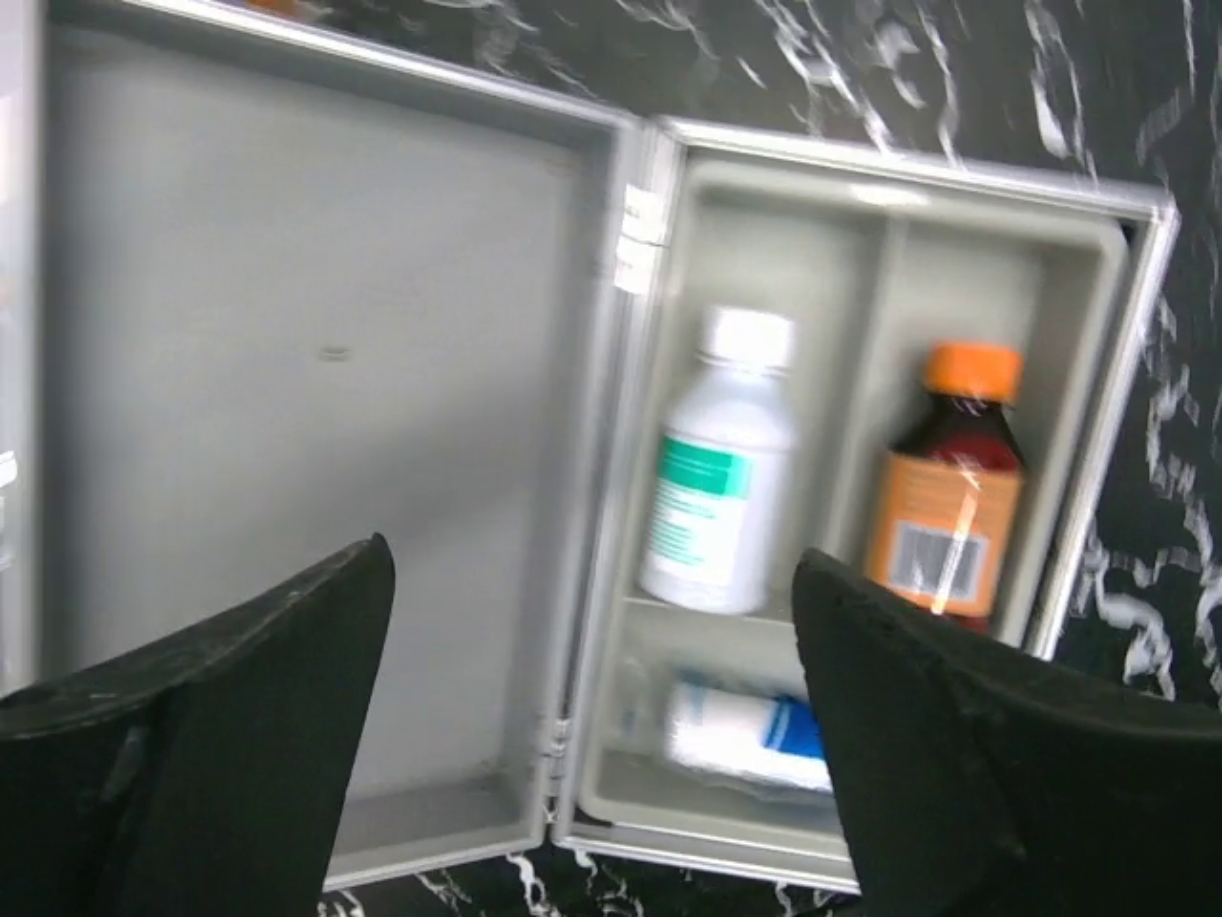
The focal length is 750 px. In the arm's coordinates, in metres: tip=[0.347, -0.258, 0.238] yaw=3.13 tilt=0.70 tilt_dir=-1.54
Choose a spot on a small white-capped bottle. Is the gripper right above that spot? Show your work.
Small white-capped bottle: pixel (732, 430)
Where the gripper would land: (602, 470)
Gap right in the picture ≈ 0.042 m
Gap up in the picture ≈ 0.013 m
Picture right, in the arm's axes = (cos(yaw), sin(yaw)) = (cos(3.13), sin(3.13)) = (-1.000, 0.012)
Picture up, in the arm's axes = (-sin(yaw), cos(yaw)) = (-0.012, -1.000)
Move = gap right * picture right + gap up * picture up = 0.042 * (-1.000, 0.012) + 0.013 * (-0.012, -1.000) = (-0.042, -0.012) m
Goal = tip + move = (0.347, -0.258) + (-0.042, -0.012) = (0.305, -0.270) m
Distance to move = sqrt((-0.042)^2 + (-0.012)^2) = 0.044 m
Lined up (within 0.02 m)? 0.044 >= 0.02, so no
